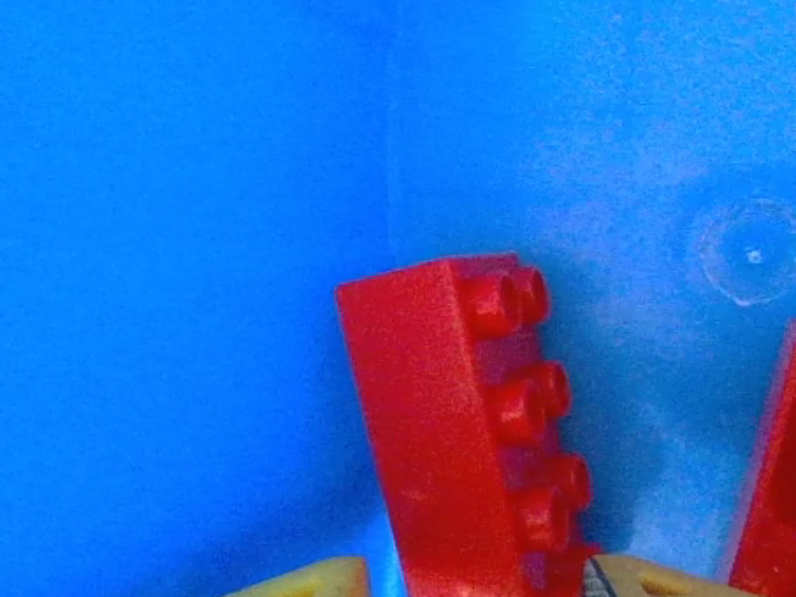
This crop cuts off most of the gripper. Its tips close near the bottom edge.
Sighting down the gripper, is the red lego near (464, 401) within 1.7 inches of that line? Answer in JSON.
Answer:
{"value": true}
